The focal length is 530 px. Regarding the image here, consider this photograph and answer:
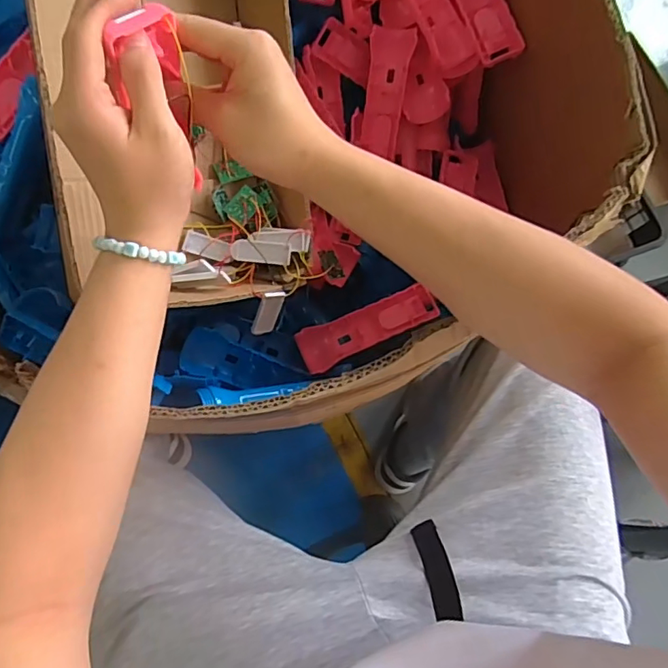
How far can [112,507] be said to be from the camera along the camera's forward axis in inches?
12.32

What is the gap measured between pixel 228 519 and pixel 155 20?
455 millimetres

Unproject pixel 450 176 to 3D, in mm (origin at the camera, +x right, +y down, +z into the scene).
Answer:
(136, -186, 630)

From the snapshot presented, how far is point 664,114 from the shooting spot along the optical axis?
127.7cm

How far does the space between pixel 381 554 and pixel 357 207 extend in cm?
35.8

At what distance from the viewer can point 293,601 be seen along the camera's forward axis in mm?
488

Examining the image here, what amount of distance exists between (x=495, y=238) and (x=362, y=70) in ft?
1.312

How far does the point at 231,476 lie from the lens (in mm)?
1195

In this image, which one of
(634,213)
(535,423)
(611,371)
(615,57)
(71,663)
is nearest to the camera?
(71,663)

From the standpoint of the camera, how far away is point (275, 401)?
34.7 centimetres

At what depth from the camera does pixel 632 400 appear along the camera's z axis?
30.8 centimetres

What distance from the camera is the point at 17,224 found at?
0.500 m

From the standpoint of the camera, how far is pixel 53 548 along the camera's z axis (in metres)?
0.281

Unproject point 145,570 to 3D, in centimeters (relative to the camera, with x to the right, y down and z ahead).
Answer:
(-17.6, 21.8, 49.8)

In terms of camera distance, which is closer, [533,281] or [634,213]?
[533,281]

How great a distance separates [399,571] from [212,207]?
0.392 meters

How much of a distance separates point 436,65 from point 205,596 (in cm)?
56.8

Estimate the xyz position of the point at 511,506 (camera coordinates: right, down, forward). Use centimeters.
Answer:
(16.6, 16.2, 53.3)

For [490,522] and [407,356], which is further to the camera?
[490,522]

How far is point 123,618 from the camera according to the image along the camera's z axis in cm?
47.2

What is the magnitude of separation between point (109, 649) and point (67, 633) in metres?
0.231

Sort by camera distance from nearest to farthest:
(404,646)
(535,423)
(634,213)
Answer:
(404,646), (535,423), (634,213)

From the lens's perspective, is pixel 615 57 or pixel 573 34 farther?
pixel 573 34
